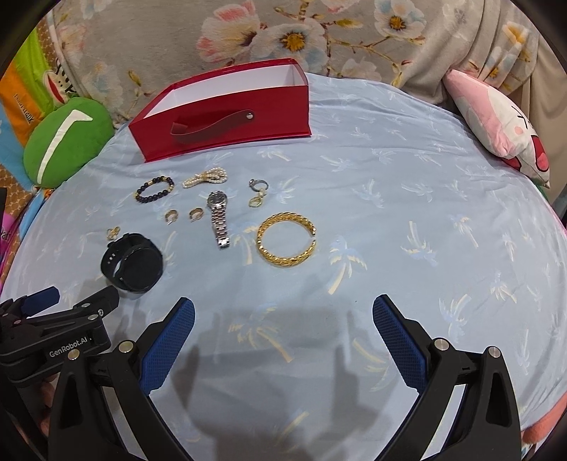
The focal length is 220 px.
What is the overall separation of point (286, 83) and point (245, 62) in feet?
0.507

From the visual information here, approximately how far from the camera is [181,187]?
0.928ft

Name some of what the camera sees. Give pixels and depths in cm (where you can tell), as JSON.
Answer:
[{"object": "soft blue palm-print sheet", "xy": [407, 212], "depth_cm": 22.8}, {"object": "gold braided cuff bangle", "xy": [286, 240]}]

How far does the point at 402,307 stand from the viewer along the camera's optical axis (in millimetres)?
161

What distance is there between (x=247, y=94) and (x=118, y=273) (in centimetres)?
29.2

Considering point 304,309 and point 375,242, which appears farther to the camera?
point 375,242

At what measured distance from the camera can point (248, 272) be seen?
0.631 ft

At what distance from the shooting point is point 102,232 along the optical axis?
0.786ft

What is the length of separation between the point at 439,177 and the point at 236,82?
500 mm

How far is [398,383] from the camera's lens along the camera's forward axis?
0.122 metres

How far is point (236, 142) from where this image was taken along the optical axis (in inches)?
13.73

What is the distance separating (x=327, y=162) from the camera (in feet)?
0.971

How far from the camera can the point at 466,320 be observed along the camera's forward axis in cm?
14.1

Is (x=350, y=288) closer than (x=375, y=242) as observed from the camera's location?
Yes

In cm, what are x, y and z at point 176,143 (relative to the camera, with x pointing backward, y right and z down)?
(-33.7, -19.6, -17.1)

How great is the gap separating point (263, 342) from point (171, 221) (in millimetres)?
177

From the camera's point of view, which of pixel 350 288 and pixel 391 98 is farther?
pixel 391 98

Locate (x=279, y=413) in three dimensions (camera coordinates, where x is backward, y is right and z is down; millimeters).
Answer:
(-117, -4, 122)
